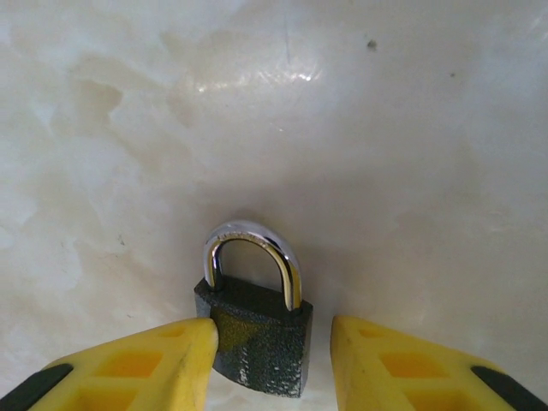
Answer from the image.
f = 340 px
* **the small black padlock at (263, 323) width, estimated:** 3.1 centimeters
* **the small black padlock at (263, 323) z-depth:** 8.4 centimeters
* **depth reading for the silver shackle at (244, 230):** 8.1 centimeters
